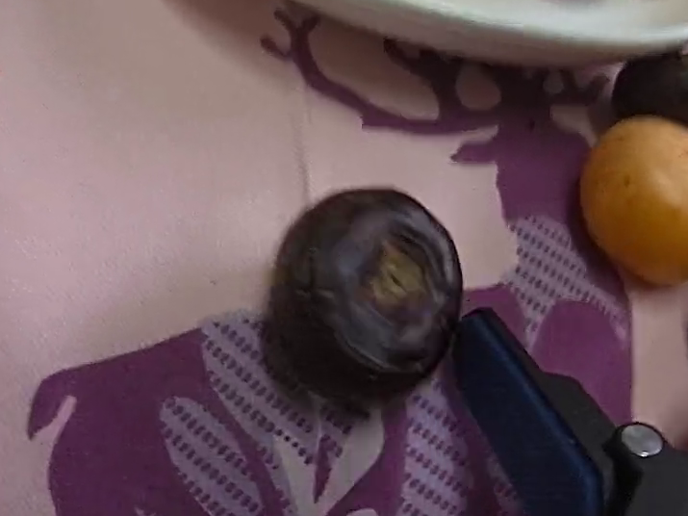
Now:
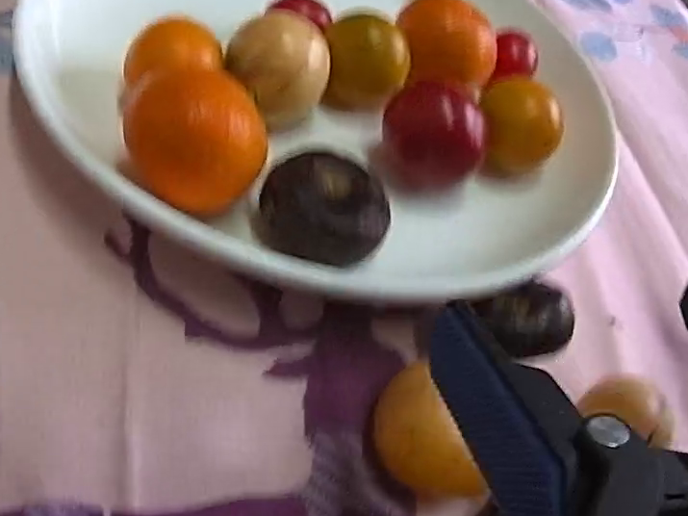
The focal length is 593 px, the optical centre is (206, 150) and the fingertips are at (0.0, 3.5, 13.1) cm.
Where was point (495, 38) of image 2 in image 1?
out of view
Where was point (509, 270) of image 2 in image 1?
[677, 24]
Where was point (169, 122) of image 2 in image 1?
out of view
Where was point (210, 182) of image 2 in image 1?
out of view
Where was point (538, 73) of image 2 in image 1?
out of view
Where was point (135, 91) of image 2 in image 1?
out of view
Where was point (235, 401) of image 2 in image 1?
[426, 187]
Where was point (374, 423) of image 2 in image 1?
[580, 197]
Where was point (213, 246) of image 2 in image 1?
out of view
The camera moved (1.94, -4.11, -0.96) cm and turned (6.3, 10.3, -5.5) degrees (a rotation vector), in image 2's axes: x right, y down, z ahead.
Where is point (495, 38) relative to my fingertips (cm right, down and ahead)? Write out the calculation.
Same point in image 1: out of view, so can't triangulate
Depth ≈ 23.3 cm
Right of the camera ≈ 12.5 cm
Down from the camera ≈ -4.9 cm
From the fingertips = (right, down, depth) - fingertips = (12.5, -4.9, 23.3) - (0.0, 3.5, 13.1) = (12.5, -8.4, 10.2) cm
Would the fingertips close on that exact spot? no
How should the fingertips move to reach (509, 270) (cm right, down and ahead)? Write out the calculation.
Same point in image 1: (677, 24)
Lens distortion: too large to triangulate
Depth ≈ 15.0 cm
Right of the camera ≈ 8.6 cm
Down from the camera ≈ 3.4 cm
From the fingertips = (right, down, depth) - fingertips = (8.6, 3.4, 15.0) - (0.0, 3.5, 13.1) = (8.6, -0.1, 1.9) cm
Would the fingertips close on that exact spot? no
